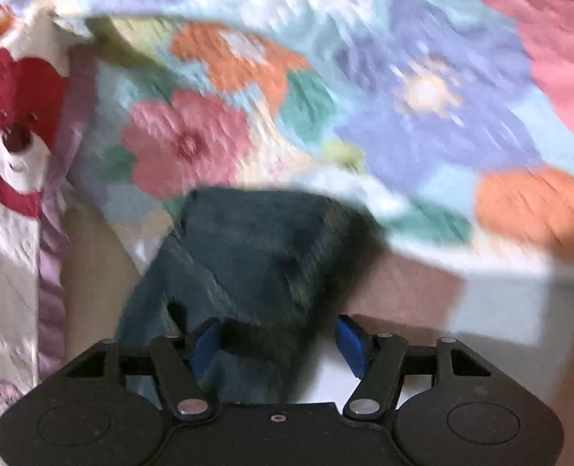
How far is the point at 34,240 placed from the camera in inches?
10.08

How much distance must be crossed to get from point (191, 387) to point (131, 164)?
1.057ft

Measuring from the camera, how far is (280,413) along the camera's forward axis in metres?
0.054

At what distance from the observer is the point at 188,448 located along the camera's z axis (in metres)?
0.041

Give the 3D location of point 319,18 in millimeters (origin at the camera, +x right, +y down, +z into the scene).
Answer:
(23, -149, 160)

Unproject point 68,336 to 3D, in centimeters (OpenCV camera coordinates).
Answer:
(-31.7, 14.3, 31.5)

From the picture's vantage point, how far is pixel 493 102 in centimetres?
12.8

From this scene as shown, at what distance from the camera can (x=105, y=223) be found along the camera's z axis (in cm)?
33.5

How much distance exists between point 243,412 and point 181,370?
0.024 m

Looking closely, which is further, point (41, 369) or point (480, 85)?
point (41, 369)

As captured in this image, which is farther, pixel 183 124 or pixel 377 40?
pixel 183 124

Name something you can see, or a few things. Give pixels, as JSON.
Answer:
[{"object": "floral quilt", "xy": [418, 104]}]

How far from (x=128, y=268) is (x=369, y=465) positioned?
0.415 m

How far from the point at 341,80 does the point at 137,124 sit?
0.240 m

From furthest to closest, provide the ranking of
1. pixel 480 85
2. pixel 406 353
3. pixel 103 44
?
pixel 103 44 > pixel 480 85 > pixel 406 353

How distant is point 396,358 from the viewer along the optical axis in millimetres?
78

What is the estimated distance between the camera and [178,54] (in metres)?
0.270

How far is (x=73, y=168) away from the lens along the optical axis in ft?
0.904
